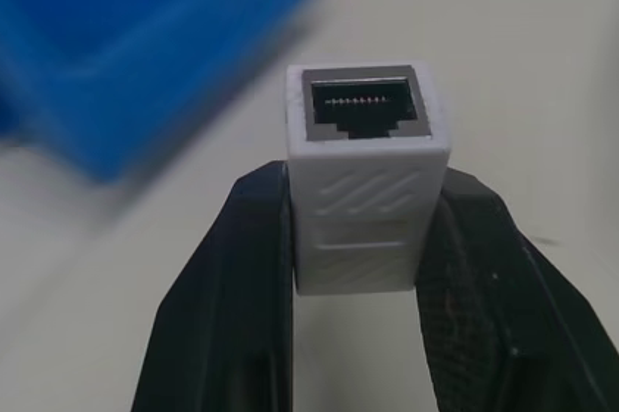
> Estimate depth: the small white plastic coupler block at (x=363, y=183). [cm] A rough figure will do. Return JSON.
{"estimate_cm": 8}
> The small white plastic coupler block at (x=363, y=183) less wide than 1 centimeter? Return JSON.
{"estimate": false}
